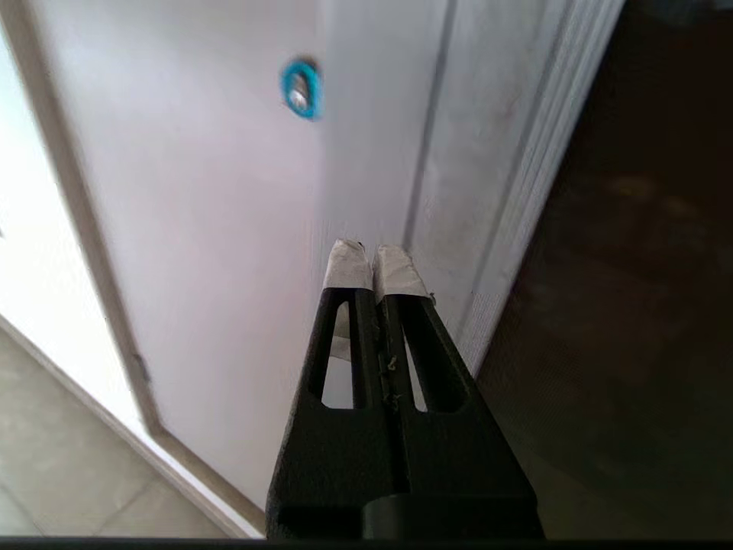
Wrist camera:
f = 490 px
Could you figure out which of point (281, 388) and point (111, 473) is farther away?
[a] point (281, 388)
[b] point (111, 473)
b
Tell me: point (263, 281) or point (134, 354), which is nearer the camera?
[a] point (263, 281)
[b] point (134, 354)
a
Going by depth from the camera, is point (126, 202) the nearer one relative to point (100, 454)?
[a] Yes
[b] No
a
